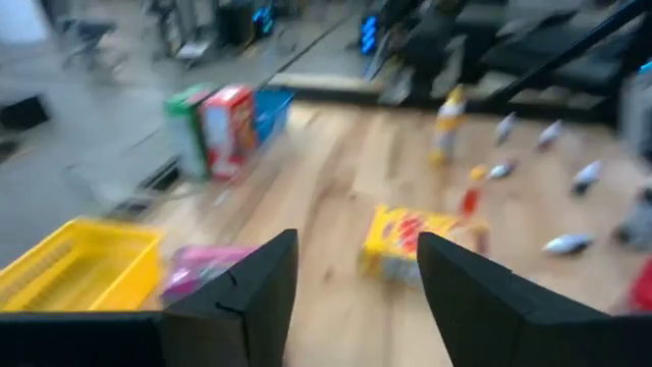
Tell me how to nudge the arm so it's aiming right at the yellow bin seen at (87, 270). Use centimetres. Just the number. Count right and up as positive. (-28.3, -15.9)
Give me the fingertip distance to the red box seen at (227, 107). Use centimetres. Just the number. 39.9
